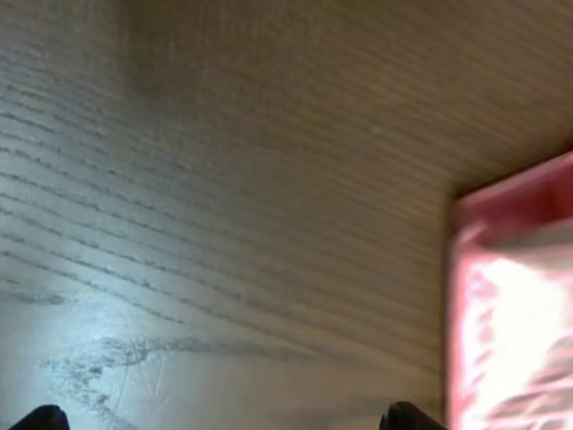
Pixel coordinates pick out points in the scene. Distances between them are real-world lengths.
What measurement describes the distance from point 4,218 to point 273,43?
0.109 metres

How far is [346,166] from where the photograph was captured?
0.209 metres

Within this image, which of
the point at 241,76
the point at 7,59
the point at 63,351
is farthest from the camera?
the point at 63,351

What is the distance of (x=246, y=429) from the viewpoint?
0.812ft

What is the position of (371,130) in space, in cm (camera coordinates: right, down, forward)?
(3.0, -3.1, 20.7)

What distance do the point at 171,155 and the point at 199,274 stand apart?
1.91 inches

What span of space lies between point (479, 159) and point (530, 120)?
24mm

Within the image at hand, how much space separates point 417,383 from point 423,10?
0.166m

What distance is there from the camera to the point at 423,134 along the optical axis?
21.3cm

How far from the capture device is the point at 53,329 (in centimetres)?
20.1

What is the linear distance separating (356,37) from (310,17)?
0.058ft

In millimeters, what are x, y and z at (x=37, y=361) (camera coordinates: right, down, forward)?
(-98, 58, 204)

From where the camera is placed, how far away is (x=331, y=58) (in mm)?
192

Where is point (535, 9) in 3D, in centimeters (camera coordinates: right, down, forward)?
(8.7, -7.2, 20.6)

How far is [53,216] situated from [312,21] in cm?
11.0

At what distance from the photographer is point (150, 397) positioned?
0.740ft

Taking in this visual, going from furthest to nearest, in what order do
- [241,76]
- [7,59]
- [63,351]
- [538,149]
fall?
[538,149], [63,351], [241,76], [7,59]

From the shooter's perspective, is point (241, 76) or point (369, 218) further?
point (369, 218)

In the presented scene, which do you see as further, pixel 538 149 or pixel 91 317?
pixel 538 149

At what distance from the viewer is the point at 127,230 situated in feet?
0.637

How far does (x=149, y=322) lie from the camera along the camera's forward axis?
0.693 ft

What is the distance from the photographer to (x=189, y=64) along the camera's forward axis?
0.586ft

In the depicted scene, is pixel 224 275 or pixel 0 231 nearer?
pixel 0 231
